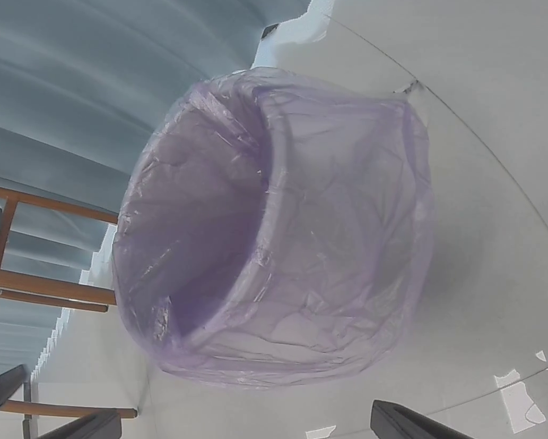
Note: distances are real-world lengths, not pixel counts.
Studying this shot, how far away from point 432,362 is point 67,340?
1.609 metres

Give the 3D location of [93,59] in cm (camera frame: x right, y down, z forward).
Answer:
(-37.8, -36.9, 49.7)

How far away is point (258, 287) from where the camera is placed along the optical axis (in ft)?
0.445

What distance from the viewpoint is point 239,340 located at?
147mm

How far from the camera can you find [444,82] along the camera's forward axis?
34.9cm

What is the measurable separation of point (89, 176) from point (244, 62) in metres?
0.528

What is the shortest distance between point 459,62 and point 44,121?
81.4cm

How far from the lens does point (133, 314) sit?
0.197m

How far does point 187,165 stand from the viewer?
0.968 ft

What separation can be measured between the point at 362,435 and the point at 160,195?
1.196 ft

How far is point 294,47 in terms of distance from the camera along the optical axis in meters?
0.571

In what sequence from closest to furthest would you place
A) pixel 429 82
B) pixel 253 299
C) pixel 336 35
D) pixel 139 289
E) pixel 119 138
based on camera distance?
pixel 253 299 → pixel 139 289 → pixel 429 82 → pixel 336 35 → pixel 119 138

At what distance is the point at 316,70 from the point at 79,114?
55.6 centimetres

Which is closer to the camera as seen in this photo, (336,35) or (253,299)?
(253,299)

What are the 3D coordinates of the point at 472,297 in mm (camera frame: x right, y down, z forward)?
(216, 74, 252)

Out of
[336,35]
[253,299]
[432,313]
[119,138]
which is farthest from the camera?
[119,138]

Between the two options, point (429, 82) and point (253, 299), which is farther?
point (429, 82)

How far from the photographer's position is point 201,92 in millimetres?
240

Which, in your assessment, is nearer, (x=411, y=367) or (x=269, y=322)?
(x=269, y=322)

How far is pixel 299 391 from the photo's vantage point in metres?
0.326

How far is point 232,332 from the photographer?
5.65 inches

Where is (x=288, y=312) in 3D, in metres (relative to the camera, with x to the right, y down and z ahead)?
(0.009, 0.052, 0.148)

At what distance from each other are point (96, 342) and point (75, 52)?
94.9 centimetres
